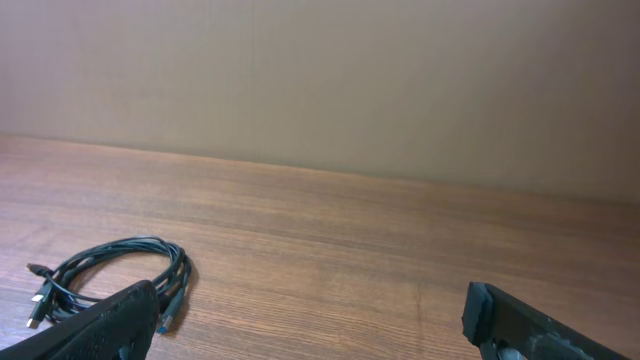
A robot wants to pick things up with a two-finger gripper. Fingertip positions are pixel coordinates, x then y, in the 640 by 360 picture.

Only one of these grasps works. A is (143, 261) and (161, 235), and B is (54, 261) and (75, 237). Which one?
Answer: A

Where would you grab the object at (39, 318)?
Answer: [[69, 255], [102, 271]]

